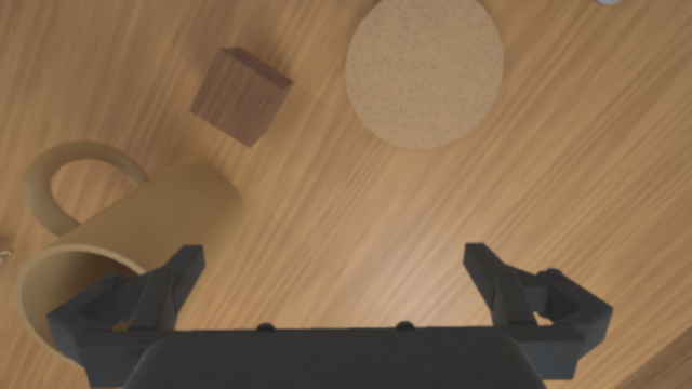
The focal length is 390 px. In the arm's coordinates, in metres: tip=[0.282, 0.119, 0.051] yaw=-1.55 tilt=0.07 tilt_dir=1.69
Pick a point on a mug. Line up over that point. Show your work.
Mug: at (121, 231)
Where the gripper would land: (346, 169)
Offset right in the picture: about -0.091 m
Offset up in the picture: about 0.000 m
Picture right, in the arm's axes = (cos(yaw), sin(yaw)) = (cos(-1.55), sin(-1.55)) = (0.021, -1.000)
Picture up, in the arm's axes = (-sin(yaw), cos(yaw)) = (1.000, 0.021)
Move = offset right * picture right + offset up * picture up = -0.091 * (0.021, -1.000) + 0.000 * (1.000, 0.021) = (-0.002, 0.091) m
Goal = tip + move = (0.282, 0.119) + (-0.002, 0.091) = (0.280, 0.210) m
Distance to move = sqrt((-0.002)^2 + 0.091^2) = 0.091 m
Lined up already (within 0.02 m)? 0.091 >= 0.02, so no
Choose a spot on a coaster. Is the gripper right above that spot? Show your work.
Coaster: at (424, 70)
Where the gripper would land: (346, 169)
Offset right in the picture: about 0.044 m
Offset up in the picture: about 0.060 m
Picture right, in the arm's axes = (cos(yaw), sin(yaw)) = (cos(-1.55), sin(-1.55)) = (0.021, -1.000)
Picture up, in the arm's axes = (-sin(yaw), cos(yaw)) = (1.000, 0.021)
Move = offset right * picture right + offset up * picture up = 0.044 * (0.021, -1.000) + 0.060 * (1.000, 0.021) = (0.061, -0.043) m
Goal = tip + move = (0.282, 0.119) + (0.061, -0.043) = (0.343, 0.076) m
Distance to move = sqrt(0.061^2 + (-0.043)^2) = 0.075 m
Lined up (within 0.02 m)? 0.075 >= 0.02, so no
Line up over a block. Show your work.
Block: at (240, 96)
Where the gripper would land: (346, 169)
Offset right in the picture: about -0.052 m
Offset up in the picture: about 0.049 m
Picture right, in the arm's axes = (cos(yaw), sin(yaw)) = (cos(-1.55), sin(-1.55)) = (0.021, -1.000)
Picture up, in the arm's axes = (-sin(yaw), cos(yaw)) = (1.000, 0.021)
Move = offset right * picture right + offset up * picture up = -0.052 * (0.021, -1.000) + 0.049 * (1.000, 0.021) = (0.048, 0.053) m
Goal = tip + move = (0.282, 0.119) + (0.048, 0.053) = (0.330, 0.172) m
Distance to move = sqrt(0.048^2 + 0.053^2) = 0.072 m
Lined up already (within 0.02 m)? 0.072 >= 0.02, so no
